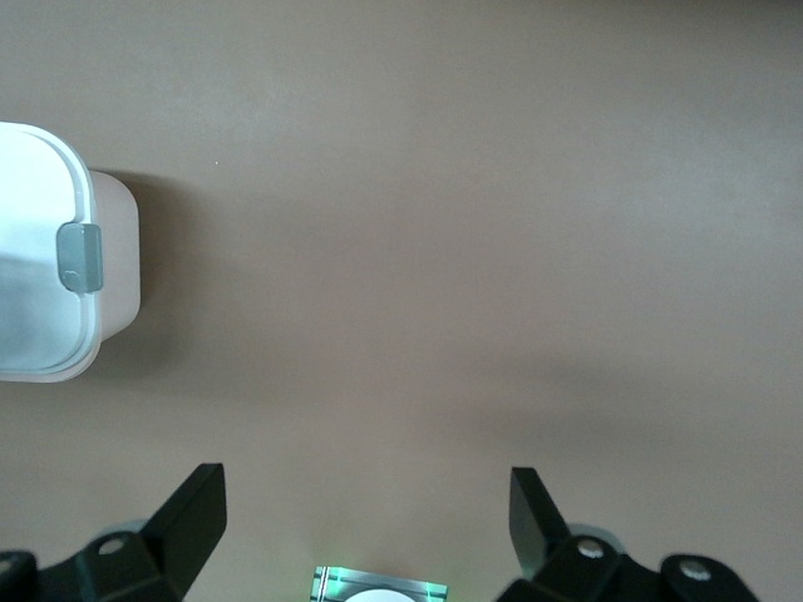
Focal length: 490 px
Must the jaws be moved left so they line up with the spot at pixel (x=79, y=257)?

Yes

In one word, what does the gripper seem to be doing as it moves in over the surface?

Reaching

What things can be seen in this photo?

A white container with a pale lid and a grey latch, a partly visible green and white item at the bottom edge, and two black gripper fingers, all over a plain greyish-beige surface.

In the tool frame, what's the up-or-down component of the offset to the spot at pixel (x=50, y=251) from the tool axis?

Up by 74 millimeters

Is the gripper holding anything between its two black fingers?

No, nothing is gripped.

